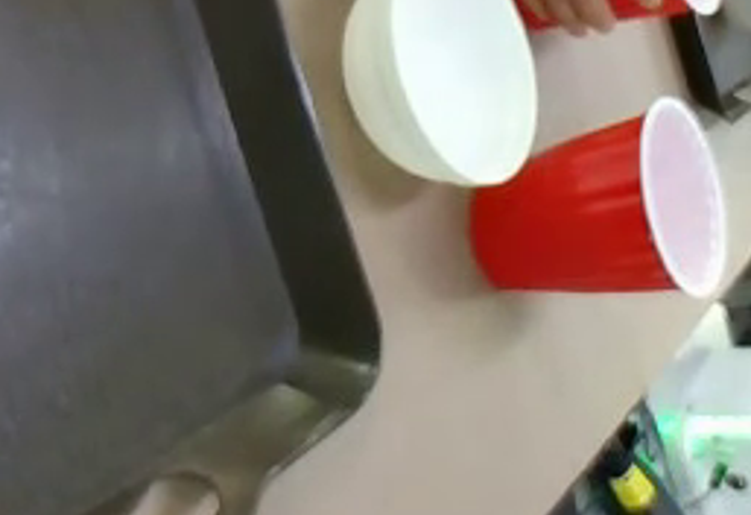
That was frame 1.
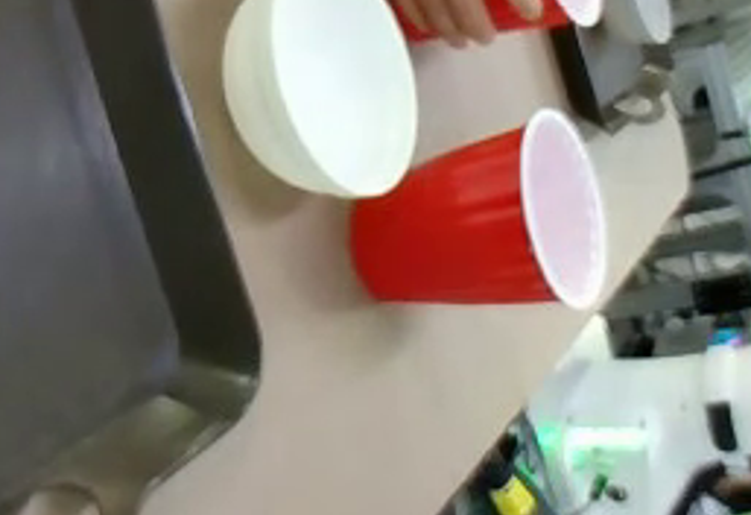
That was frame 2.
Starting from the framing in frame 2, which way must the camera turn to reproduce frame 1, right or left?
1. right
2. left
2
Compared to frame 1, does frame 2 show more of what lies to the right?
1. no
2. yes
2
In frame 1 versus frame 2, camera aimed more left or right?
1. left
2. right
1
